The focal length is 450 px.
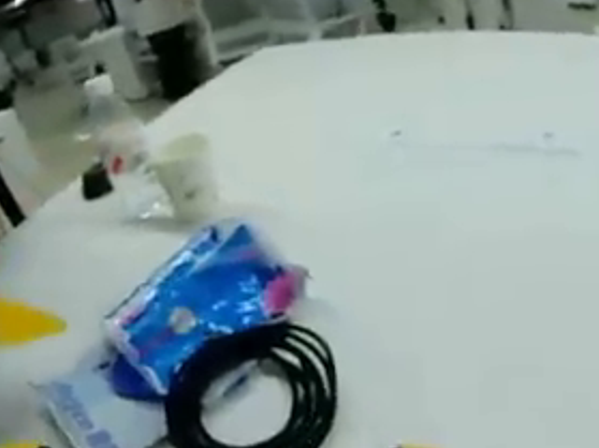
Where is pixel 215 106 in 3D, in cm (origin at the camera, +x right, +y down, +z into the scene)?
(-15.9, -23.3, 86.1)

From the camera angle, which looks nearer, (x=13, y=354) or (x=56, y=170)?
(x=13, y=354)

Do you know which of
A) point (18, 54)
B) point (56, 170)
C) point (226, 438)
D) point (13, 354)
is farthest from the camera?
point (18, 54)

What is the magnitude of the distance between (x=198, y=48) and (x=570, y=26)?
9.273ft

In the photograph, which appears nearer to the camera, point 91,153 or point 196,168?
point 196,168

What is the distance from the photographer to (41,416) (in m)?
0.295

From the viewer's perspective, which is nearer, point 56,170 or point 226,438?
point 226,438

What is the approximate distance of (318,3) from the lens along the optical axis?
276.5 cm

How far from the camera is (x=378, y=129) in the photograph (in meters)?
0.604

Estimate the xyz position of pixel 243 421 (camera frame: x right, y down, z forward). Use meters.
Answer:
(-0.032, 0.128, 0.273)

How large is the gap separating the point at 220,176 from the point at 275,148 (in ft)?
0.292

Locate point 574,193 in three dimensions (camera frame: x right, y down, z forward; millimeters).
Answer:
(280, -31, 397)

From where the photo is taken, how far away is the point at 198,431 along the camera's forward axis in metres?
0.255

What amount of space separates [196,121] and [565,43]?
0.799m

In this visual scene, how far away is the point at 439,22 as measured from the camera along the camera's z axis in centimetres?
284.9

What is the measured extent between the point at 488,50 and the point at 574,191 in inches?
21.53

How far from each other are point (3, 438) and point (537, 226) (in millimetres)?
492

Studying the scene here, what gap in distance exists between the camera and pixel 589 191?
1.296ft

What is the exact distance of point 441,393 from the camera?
26.4 cm

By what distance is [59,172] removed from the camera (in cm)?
295.4

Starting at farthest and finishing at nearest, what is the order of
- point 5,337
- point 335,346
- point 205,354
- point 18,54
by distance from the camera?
point 18,54 → point 335,346 → point 205,354 → point 5,337

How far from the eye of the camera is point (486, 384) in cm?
26.1

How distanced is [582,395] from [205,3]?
311.2 centimetres
